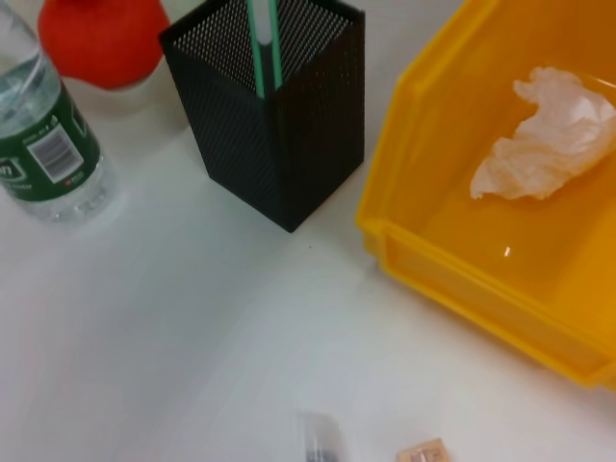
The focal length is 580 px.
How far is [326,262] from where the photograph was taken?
1.086 feet

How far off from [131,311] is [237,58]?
152 mm

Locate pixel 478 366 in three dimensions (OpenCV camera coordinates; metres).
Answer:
(0.082, 0.067, 0.293)

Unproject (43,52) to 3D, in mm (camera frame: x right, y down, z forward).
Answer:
(-136, -91, 296)

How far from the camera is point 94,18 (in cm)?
38.5

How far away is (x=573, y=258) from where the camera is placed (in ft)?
1.043

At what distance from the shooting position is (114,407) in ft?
0.968

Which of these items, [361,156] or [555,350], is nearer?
[555,350]

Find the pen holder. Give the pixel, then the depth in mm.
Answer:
(278, 144), 279 mm

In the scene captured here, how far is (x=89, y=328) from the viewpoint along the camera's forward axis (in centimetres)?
31.9

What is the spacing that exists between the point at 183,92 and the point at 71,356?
15.1 cm

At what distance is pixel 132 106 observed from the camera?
40.6 cm

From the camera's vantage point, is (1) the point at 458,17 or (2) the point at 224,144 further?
(2) the point at 224,144

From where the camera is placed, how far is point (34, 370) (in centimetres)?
30.9

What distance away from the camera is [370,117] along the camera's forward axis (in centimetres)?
38.7

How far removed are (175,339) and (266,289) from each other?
0.180 ft

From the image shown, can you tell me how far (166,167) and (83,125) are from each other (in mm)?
61

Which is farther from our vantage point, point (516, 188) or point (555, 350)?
point (516, 188)

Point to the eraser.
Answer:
(424,452)
